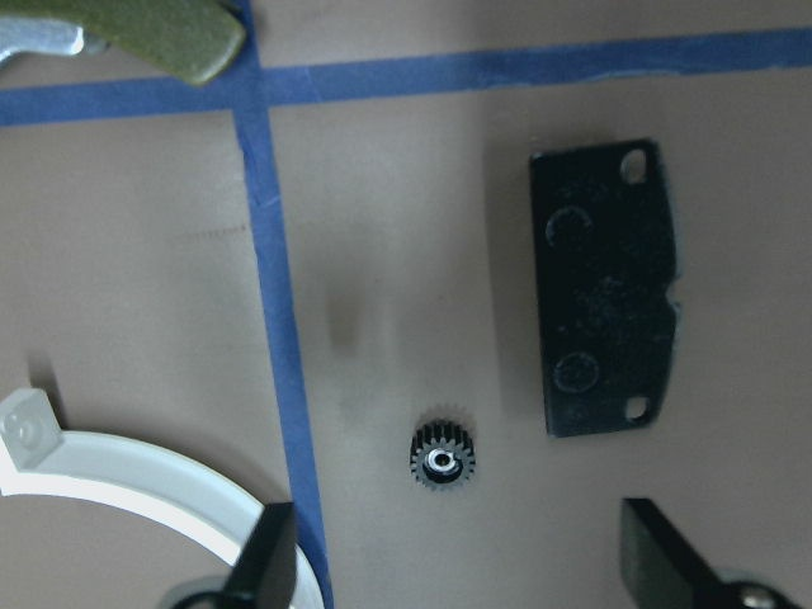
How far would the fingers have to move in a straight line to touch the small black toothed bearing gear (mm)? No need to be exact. 38 mm.
